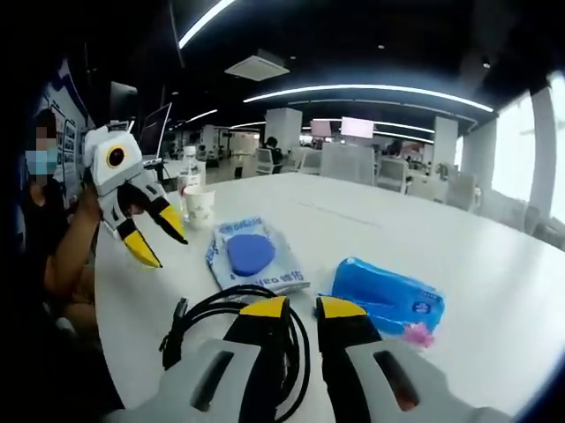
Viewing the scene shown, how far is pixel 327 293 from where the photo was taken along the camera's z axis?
0.232 m

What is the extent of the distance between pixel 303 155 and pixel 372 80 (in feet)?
7.276

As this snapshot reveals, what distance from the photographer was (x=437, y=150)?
3902 mm

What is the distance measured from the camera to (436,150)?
12.864 feet

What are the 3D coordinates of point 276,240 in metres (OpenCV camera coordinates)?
(-0.037, 0.043, 0.321)

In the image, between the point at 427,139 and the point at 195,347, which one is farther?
the point at 427,139

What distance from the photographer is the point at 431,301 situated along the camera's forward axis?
13.8 centimetres

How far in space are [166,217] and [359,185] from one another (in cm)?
99.8

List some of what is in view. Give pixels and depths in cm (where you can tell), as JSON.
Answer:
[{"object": "cable", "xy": [231, 310]}, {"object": "blue pack", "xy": [388, 298], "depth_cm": 16.3}, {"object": "bottle", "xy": [186, 169], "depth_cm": 36.4}, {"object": "paper cup", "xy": [200, 205], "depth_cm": 34.2}, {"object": "flat packet", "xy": [284, 268], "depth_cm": 25.4}, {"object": "big white table", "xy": [494, 291]}]

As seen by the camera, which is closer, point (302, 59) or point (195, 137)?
point (302, 59)

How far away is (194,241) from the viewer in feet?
1.075

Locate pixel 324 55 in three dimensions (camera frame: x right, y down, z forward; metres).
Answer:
(0.438, -2.689, 2.274)

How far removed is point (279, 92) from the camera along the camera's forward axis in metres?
3.880

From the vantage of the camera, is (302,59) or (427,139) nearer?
(302,59)

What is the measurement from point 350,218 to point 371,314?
14.28 inches

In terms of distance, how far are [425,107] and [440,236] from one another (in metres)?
5.106

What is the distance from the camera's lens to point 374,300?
169mm

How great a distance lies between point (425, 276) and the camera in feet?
0.849
